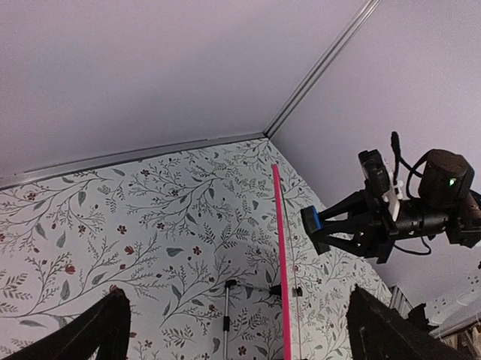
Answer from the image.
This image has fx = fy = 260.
Prompt: How much further along its pointing direction must the tool tip go to reach the level of the pink strip?
A. 0.348 meters
B. 0.053 meters
C. 0.185 meters
D. 0.099 meters
Response: D. 0.099 meters

Prompt: With respect to the gripper, is the pink strip located on the left or on the right?
A. right
B. left
Response: A. right

